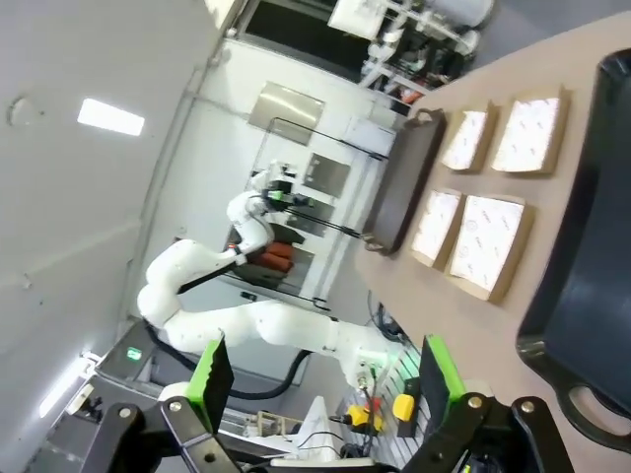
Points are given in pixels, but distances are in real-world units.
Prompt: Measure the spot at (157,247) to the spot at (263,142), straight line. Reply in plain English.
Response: It's about 1.82 metres.

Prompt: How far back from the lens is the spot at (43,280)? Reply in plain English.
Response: 2.05 metres.

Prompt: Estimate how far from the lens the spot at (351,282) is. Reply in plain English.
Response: 3.83 metres.

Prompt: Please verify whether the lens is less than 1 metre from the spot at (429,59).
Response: No.

